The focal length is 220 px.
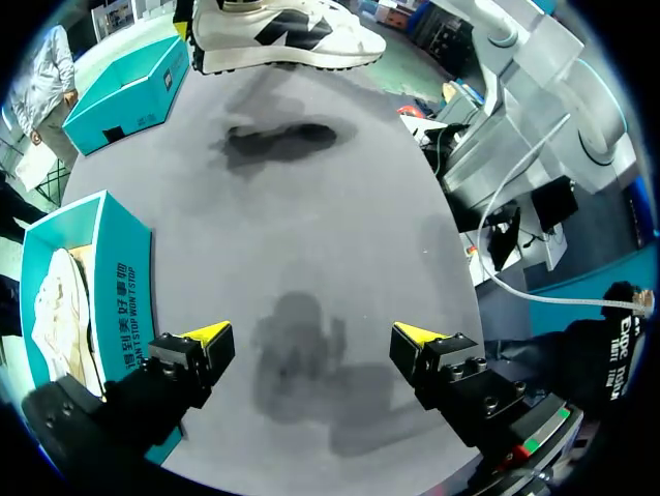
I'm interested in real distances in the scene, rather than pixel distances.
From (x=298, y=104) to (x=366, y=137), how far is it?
187mm

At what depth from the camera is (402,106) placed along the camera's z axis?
6.005ft

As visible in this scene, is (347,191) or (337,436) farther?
(347,191)

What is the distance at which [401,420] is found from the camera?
291 millimetres

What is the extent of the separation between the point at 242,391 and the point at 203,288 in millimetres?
168

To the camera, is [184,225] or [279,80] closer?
[184,225]

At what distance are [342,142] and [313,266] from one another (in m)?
0.279

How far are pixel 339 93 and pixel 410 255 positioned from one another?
467 mm

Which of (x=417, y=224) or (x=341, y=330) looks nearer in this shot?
(x=341, y=330)

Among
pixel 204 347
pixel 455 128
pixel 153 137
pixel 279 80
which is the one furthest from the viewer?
pixel 455 128

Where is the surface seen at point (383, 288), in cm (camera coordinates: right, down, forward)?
(9.0, 6.8, 35.7)

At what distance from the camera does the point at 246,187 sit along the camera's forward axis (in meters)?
0.352

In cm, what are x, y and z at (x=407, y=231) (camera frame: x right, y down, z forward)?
(14.8, -3.2, 40.3)

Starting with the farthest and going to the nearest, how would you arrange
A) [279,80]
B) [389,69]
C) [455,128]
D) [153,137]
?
[389,69]
[455,128]
[279,80]
[153,137]

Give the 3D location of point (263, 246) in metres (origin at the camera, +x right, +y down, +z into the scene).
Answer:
(-0.104, -0.002, 0.330)

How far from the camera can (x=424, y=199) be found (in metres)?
0.442

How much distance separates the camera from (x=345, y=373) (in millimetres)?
300

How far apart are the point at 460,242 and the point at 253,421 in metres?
0.533

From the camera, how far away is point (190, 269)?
29.0cm

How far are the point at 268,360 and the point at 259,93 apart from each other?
58.4cm

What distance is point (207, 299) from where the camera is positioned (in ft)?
0.933

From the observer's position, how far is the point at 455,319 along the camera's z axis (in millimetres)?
375

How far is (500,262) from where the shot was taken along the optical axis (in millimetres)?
721
